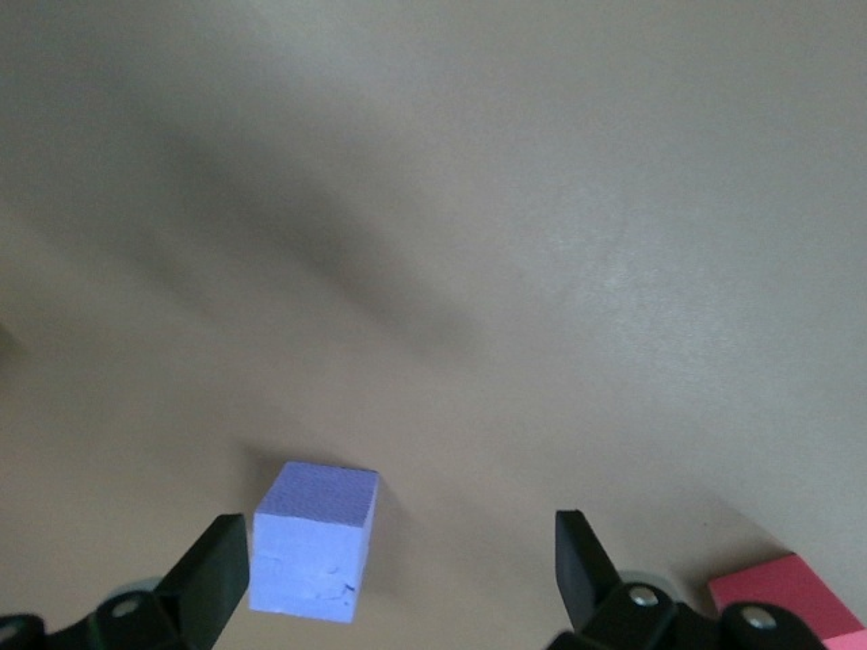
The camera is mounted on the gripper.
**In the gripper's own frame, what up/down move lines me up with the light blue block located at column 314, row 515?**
Down 0.055 m

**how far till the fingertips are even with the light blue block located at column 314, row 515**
Approximately 0.112 m

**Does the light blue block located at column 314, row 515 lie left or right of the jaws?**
Left

